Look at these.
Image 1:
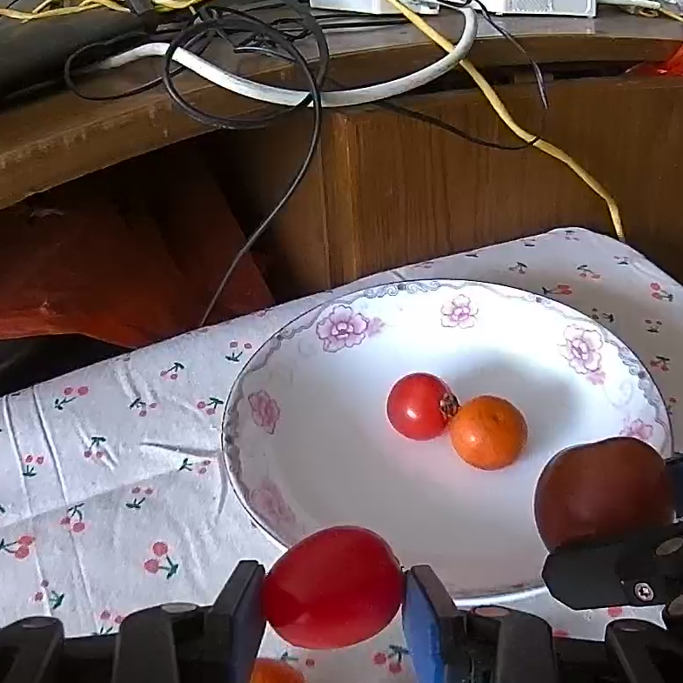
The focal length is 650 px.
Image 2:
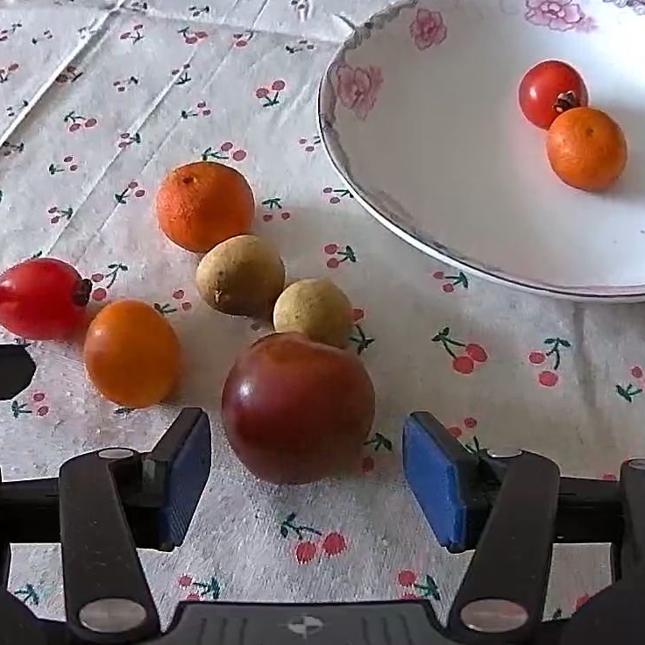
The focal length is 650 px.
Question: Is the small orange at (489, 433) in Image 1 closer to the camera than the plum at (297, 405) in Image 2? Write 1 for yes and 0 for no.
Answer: 0

